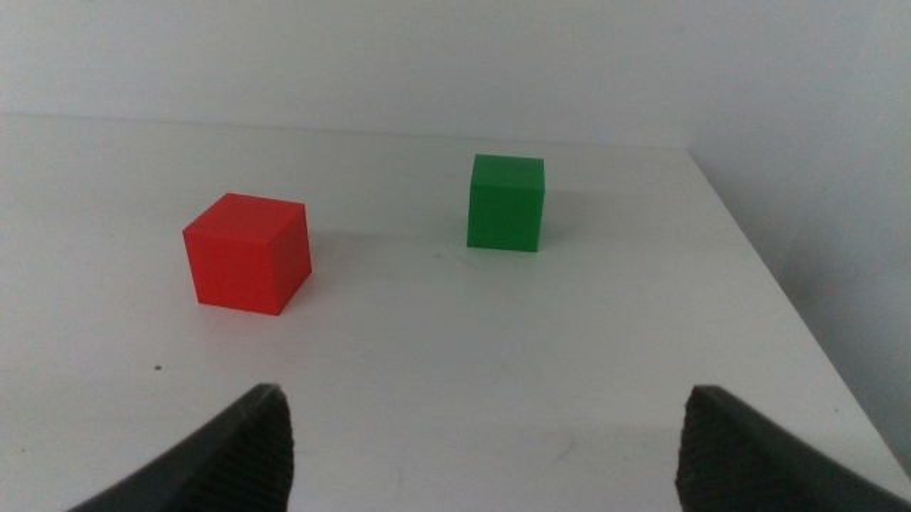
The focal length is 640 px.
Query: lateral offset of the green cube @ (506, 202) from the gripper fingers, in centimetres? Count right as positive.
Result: 2.6
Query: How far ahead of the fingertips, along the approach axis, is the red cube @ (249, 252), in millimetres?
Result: 243
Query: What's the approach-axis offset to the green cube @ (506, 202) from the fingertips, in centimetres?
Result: 32.3
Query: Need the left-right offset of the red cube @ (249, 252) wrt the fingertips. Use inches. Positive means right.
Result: -4.9
